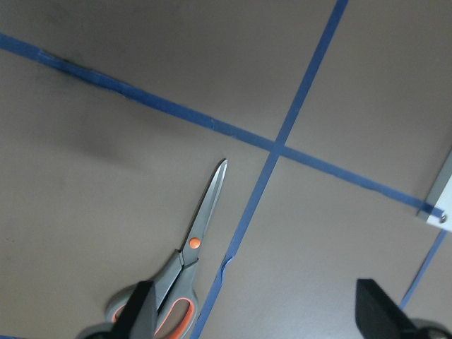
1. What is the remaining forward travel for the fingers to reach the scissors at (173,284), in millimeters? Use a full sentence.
Moving straight along its axis, the tool tip reaches the level of the scissors at (173,284) after 140 mm.
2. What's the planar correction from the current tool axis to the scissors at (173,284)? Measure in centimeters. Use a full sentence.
To line the gripper up with the scissors at (173,284) in its own frame, it should move 6.4 cm to the left and 6.4 cm down.
